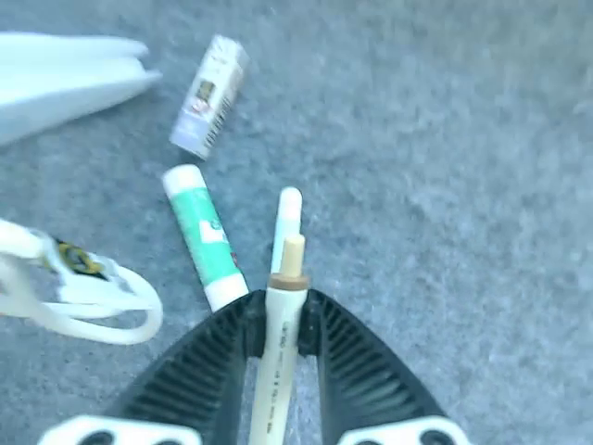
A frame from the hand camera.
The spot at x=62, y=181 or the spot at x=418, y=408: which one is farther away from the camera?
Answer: Of the spot at x=62, y=181 and the spot at x=418, y=408, the camera is farther from the spot at x=62, y=181.
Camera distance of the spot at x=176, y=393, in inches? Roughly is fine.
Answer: In camera coordinates, the spot at x=176, y=393 has a depth of 3 in.
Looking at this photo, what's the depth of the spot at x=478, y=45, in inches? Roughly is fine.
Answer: The range from the camera to the spot at x=478, y=45 is 8 in.
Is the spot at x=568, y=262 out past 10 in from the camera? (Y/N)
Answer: N.
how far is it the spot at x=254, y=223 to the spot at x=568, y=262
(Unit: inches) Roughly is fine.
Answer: The vector from the spot at x=254, y=223 to the spot at x=568, y=262 has a length of 6 in.
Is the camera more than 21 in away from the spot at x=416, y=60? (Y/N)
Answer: N.
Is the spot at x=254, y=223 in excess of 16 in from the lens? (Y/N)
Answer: N.
